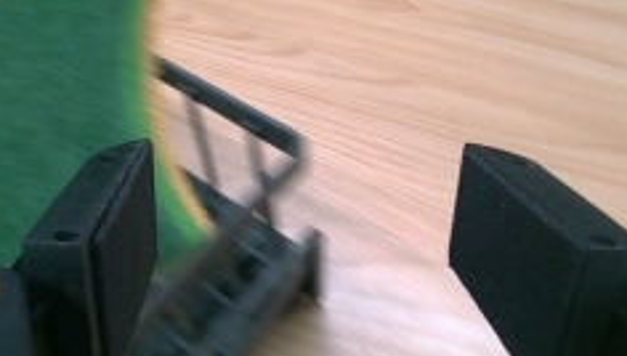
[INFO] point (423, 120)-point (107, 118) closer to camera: point (107, 118)
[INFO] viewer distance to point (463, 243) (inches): 4
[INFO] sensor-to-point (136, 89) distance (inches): 6
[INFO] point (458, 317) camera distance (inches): 9
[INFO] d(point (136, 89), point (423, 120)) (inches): 7
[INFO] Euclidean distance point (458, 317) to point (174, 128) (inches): 7
